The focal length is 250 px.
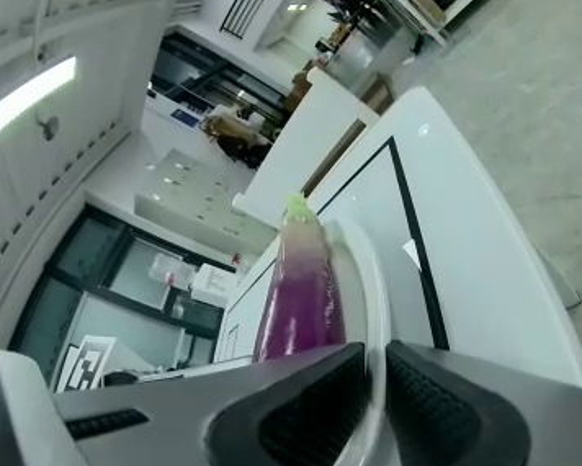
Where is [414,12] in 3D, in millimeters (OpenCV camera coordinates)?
(829, -1754, 1357)

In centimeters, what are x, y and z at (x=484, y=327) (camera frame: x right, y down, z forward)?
(7.4, 4.0, 7.4)

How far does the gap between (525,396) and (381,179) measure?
0.575 ft

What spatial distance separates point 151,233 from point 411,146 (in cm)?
324.2

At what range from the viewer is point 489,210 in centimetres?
9.0

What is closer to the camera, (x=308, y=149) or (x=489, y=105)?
(x=308, y=149)

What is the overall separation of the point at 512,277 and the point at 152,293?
319.6 cm

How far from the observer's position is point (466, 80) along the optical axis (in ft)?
3.587

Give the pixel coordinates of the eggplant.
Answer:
(301, 290)

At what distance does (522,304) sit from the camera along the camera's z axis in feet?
0.206

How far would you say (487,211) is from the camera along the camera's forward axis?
9.0cm

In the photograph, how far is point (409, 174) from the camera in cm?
15.7

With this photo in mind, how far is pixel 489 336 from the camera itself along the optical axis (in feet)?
0.234

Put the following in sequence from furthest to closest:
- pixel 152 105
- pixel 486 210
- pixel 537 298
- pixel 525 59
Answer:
pixel 152 105, pixel 525 59, pixel 486 210, pixel 537 298

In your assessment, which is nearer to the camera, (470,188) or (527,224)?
(470,188)

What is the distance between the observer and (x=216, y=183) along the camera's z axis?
9.952ft

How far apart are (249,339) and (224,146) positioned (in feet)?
11.585

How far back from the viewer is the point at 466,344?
3.12 inches
